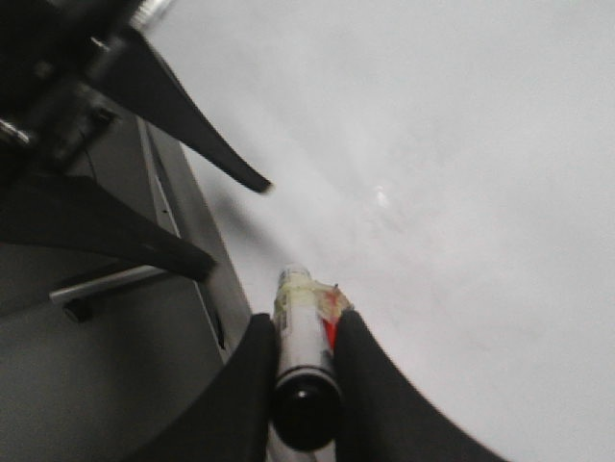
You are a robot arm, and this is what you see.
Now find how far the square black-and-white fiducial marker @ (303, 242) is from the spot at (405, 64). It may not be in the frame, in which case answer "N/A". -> N/A
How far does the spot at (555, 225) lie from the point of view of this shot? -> It's 18.5 cm away.
